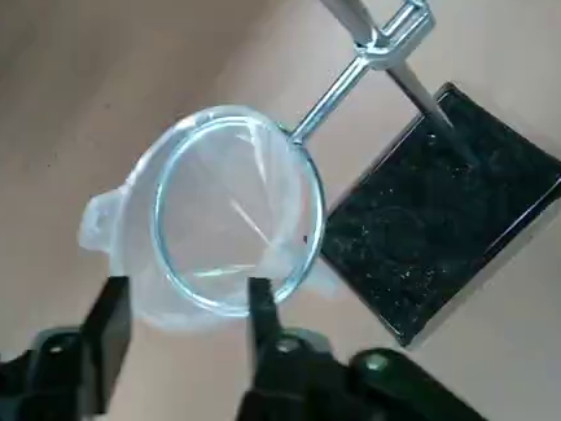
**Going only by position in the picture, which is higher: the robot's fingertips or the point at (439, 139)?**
The point at (439, 139)

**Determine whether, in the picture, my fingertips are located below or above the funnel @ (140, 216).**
Below

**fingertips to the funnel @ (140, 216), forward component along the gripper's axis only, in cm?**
6.1 cm

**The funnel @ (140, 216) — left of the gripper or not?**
Yep

